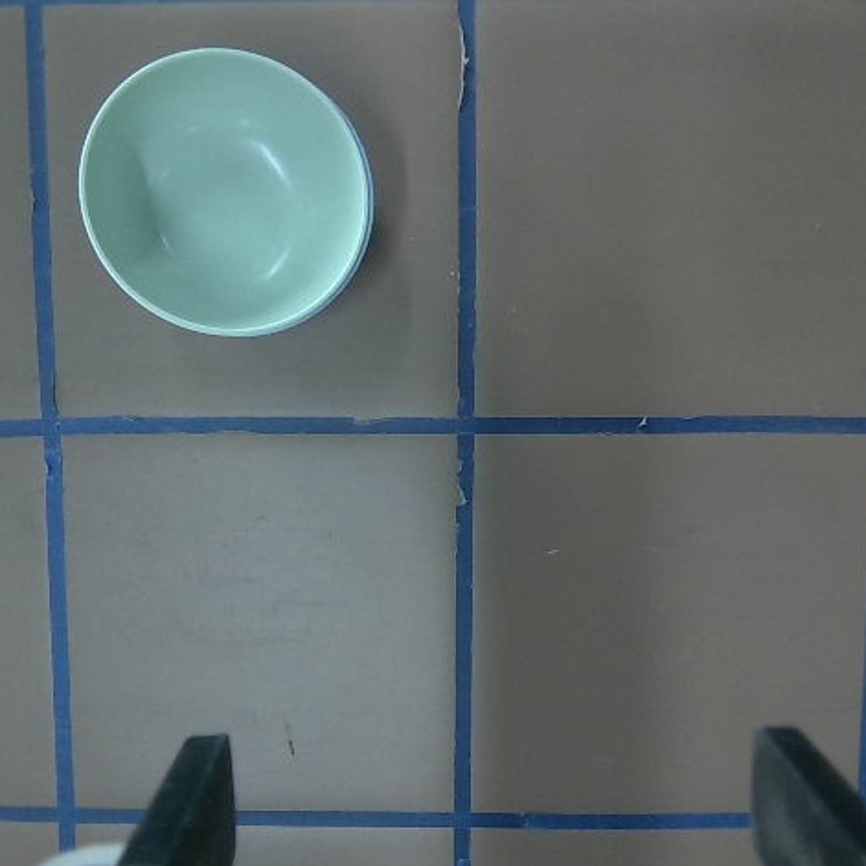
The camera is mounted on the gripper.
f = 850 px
Query: Is the green bowl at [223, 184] still farther away than 63 centimetres along the line the tool tip is pointing? True or false?
Result: False.
Query: To aim at the green bowl, where should the TCP go, across and up or down, in cm?
Result: left by 12, then up by 16
